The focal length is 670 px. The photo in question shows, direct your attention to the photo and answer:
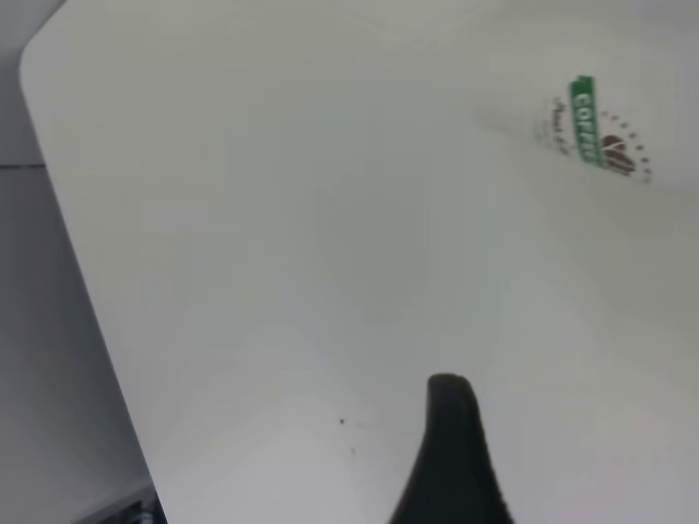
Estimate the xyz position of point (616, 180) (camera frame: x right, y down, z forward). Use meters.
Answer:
(0.129, -0.045, 0.336)

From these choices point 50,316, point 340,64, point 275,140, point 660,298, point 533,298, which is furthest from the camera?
point 50,316

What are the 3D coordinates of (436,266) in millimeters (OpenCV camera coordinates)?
(47, -2, 398)

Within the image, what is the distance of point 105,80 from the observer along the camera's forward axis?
545 mm

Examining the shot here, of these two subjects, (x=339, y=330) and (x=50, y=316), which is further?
(x=50, y=316)

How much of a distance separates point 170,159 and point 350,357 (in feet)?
0.695

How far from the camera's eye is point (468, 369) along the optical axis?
1.294ft

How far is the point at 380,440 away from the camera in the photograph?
0.437m

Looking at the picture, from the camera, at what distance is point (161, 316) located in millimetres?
545

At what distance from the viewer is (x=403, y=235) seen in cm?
40.8

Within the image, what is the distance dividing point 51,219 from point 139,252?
20.6cm

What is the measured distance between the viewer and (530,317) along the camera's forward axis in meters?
0.369

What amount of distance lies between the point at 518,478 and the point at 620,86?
22.0 cm

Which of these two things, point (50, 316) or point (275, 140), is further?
point (50, 316)

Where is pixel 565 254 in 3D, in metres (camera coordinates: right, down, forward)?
(0.110, -0.008, 0.355)

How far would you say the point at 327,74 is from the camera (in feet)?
1.396

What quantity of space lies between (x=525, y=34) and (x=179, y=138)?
0.890 feet

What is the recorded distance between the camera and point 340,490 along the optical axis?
1.515 ft

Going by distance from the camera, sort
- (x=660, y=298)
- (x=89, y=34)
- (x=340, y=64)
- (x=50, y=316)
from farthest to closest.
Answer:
(x=50, y=316) → (x=89, y=34) → (x=340, y=64) → (x=660, y=298)

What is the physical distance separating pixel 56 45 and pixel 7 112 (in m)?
0.117

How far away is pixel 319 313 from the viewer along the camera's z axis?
452mm

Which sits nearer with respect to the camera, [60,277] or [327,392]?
[327,392]

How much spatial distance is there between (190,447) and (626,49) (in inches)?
16.74
